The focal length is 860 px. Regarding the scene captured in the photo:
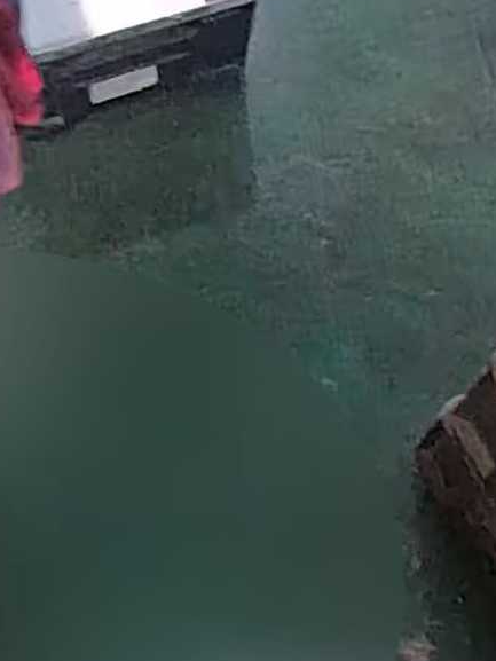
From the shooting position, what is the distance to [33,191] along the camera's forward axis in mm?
781

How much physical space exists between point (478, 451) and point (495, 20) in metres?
0.474

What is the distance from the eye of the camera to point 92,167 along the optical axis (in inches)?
30.96

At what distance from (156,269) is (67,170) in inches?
5.01

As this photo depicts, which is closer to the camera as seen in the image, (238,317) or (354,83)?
(238,317)

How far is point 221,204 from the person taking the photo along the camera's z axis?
30.91 inches

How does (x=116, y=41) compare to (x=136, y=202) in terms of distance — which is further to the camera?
(x=136, y=202)

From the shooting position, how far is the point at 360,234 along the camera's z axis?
2.615ft

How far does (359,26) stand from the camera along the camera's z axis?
0.873 meters

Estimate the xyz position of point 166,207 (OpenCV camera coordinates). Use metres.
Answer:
(-0.076, -0.115, 0.787)

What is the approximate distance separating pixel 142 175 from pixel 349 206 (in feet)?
0.641

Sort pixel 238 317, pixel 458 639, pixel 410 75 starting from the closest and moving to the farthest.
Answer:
pixel 458 639 < pixel 238 317 < pixel 410 75

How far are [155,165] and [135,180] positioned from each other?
0.93 inches

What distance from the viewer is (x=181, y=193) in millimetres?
789

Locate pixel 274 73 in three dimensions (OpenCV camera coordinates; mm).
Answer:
(26, -259, 857)

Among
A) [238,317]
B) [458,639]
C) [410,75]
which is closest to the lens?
[458,639]

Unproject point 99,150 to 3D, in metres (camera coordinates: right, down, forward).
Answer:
(-0.140, -0.170, 0.788)

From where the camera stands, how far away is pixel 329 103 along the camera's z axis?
0.856 m

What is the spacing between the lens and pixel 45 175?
78.3cm

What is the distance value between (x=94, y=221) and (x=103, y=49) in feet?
0.517

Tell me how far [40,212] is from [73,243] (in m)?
0.043

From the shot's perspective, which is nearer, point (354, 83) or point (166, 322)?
point (166, 322)

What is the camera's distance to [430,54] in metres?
0.866
